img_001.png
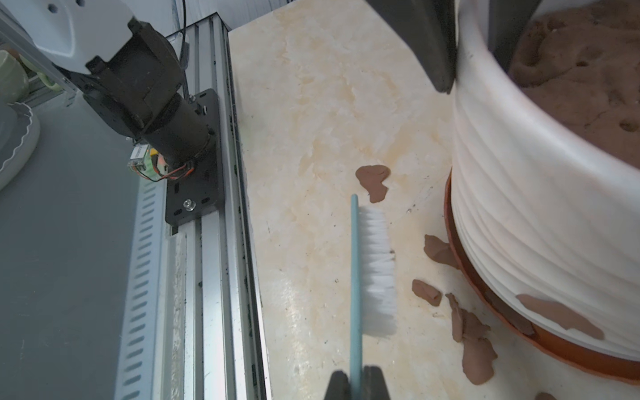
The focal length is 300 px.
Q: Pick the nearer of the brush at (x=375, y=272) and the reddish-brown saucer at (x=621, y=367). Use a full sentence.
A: For the brush at (x=375, y=272) versus the reddish-brown saucer at (x=621, y=367), closer to the camera is the brush.
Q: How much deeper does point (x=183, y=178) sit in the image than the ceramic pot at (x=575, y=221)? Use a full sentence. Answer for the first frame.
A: The distance from the camera to point (x=183, y=178) exceeds that to the ceramic pot at (x=575, y=221) by 29.7 centimeters.
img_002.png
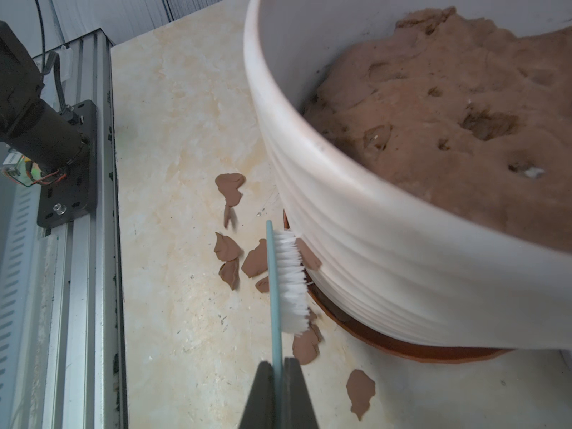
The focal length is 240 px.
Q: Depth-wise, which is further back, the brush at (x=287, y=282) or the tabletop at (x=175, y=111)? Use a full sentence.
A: Between the brush at (x=287, y=282) and the tabletop at (x=175, y=111), the object deeper in the scene is the tabletop.
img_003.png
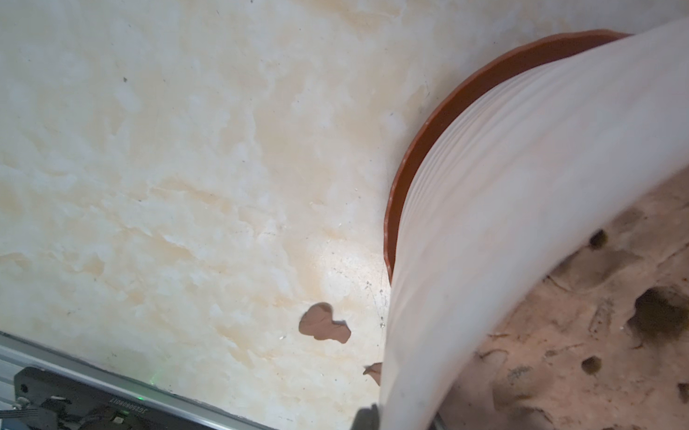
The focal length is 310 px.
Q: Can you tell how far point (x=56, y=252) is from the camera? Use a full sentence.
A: The distance from the camera to point (x=56, y=252) comes out to 28.2 centimeters.
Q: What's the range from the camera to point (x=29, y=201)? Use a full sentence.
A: Seen from the camera, point (x=29, y=201) lies at a depth of 26.9 centimeters.
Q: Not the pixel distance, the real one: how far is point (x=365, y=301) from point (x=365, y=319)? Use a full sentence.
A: A straight line from point (x=365, y=301) to point (x=365, y=319) would be 1.6 centimeters long.
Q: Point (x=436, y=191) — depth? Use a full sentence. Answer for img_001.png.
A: The depth of point (x=436, y=191) is 27.1 centimeters.
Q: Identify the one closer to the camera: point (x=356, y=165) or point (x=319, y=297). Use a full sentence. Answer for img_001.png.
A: Between point (x=319, y=297) and point (x=356, y=165), the nearer to the camera turns out to be point (x=319, y=297).
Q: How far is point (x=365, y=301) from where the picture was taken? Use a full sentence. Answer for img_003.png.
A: From where the picture was taken, point (x=365, y=301) is about 24.8 centimeters away.
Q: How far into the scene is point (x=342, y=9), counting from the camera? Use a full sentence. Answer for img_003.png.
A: The z-distance from the camera to point (x=342, y=9) is 18.3 centimeters.
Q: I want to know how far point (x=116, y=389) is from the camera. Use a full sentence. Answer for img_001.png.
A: The image puts point (x=116, y=389) at a depth of 29.4 centimeters.
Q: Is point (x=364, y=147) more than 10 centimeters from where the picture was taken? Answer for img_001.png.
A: Yes.
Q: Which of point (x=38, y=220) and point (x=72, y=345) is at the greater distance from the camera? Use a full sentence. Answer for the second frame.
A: Comparing how far point (x=38, y=220) and point (x=72, y=345) are from the camera, the farther is point (x=38, y=220).
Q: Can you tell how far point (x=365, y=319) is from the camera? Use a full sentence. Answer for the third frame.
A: The depth of point (x=365, y=319) is 25.4 centimeters.
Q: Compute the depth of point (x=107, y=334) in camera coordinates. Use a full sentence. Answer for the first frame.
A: In camera coordinates, point (x=107, y=334) has a depth of 32.5 centimeters.
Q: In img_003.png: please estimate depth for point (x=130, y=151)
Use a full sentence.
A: Point (x=130, y=151) lies at roughly 23.8 centimeters from the camera.
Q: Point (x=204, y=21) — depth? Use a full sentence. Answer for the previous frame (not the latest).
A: Judging by eye, point (x=204, y=21) is 44.1 centimeters from the camera.
